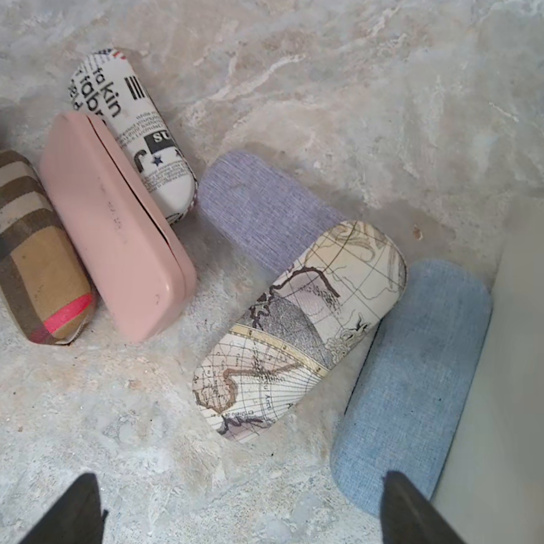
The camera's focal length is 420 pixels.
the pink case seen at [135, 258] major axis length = 17.0 cm
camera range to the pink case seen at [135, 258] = 28.4 cm
